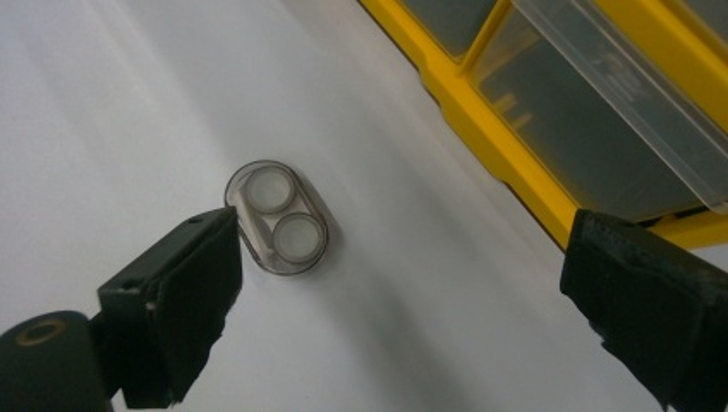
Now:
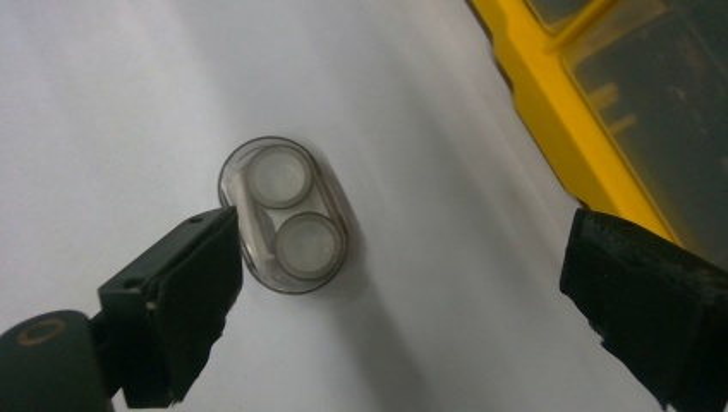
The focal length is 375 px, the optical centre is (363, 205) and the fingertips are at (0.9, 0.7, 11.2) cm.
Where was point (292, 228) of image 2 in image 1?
[284, 227]
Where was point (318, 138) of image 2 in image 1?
[297, 159]
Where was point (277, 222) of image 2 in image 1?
[271, 224]
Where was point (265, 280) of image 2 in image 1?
[266, 266]
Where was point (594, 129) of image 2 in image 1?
[501, 127]
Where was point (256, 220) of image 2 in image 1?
[255, 224]
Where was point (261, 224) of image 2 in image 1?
[259, 227]
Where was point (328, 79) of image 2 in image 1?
[300, 115]
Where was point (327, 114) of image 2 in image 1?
[302, 141]
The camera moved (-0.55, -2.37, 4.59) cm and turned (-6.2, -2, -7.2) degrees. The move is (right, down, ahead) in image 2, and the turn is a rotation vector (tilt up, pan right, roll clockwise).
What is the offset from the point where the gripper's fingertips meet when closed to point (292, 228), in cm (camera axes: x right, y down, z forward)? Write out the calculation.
Match in image 1: (284, 227)
Lens distortion: small
Corrected for the turn = (284, 227) rotated by (6.2, 2, 7.2) degrees = (298, 177)
Disparity in y = 177 - 228 = -51 px
Pixels from centre = 177 - 205 = -28 px
Depth = (focal length * move down - pixels from centre * move ahead) / disparity = (375 * (-2.37) - (-28) * 4.59) / (-51) = (-888.75 - (-128.52)) / (-51) = -760.23 / (-51) = 14.9 cm
Right of the camera = (x - centre x) * depth / focal length = (292 - 363) * 14.9 / 375 = -2.8 cm
Down from the camera = (y - centre y) * depth / focal length = (228 - 205) * 14.9 / 375 = 0.9 cm
Offset = (right, down, depth) - fingertips = (-2.8, 0.9, 14.9) - (0.9, 0.7, 11.2) = (-3.7, 0.2, 3.7) cm
Would closing now pinch that exact spot? no
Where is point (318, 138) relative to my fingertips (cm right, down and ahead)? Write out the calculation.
Match in image 1: (297, 159)
Lens distortion: small
Corrected for the turn = (297, 159) rotated by (6.2, 2, 7.2) degrees = (318, 110)
Disparity in y = 110 - 138 = -28 px
Pixels from centre = 110 - 205 = -95 px
Depth = (focal length * move down - pixels from centre * move ahead) / disparity = (375 * (-2.37) - (-95) * 4.59) / (-28) = (-888.75 - (-436.05)) / (-28) = -452.7 / (-28) = 16.2 cm
Right of the camera = (x - centre x) * depth / focal length = (318 - 363) * 16.2 / 375 = -1.9 cm
Down from the camera = (y - centre y) * depth / focal length = (138 - 205) * 16.2 / 375 = -2.9 cm
Offset = (right, down, depth) - fingertips = (-1.9, -2.9, 16.2) - (0.9, 0.7, 11.2) = (-2.8, -3.6, 5.0) cm
Would closing now pinch that exact spot? no
